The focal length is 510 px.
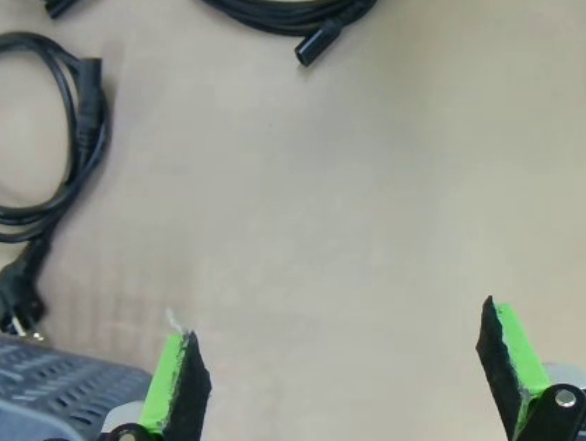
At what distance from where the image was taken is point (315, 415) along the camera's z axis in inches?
12.33

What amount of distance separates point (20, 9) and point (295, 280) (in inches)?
11.68

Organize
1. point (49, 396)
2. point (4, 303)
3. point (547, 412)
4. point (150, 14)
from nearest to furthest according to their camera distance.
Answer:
1. point (547, 412)
2. point (49, 396)
3. point (4, 303)
4. point (150, 14)

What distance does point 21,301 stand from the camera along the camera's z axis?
30.7 centimetres

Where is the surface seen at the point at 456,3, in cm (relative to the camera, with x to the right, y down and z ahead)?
(10.9, -14.8, 31.1)

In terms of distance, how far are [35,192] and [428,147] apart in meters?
0.271

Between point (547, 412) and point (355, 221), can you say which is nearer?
point (547, 412)

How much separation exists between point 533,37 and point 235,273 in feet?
0.842

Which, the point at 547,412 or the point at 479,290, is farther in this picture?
the point at 479,290

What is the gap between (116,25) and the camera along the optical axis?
1.078 ft

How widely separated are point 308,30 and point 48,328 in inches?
10.68

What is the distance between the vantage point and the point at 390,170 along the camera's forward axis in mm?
313

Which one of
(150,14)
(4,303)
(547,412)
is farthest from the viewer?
(150,14)

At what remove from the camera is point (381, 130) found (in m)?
0.314

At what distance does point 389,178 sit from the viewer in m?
0.313

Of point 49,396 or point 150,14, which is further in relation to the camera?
point 150,14

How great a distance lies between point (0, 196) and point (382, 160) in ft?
0.899

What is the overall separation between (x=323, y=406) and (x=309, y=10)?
25.5cm

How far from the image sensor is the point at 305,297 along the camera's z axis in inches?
12.40

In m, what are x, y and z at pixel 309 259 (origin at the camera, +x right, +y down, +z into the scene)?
(0.010, 0.024, 0.315)

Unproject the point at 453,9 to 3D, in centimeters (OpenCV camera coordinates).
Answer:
(10.7, -14.3, 31.1)

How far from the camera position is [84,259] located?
327 mm

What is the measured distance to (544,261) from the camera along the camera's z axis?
0.304 meters
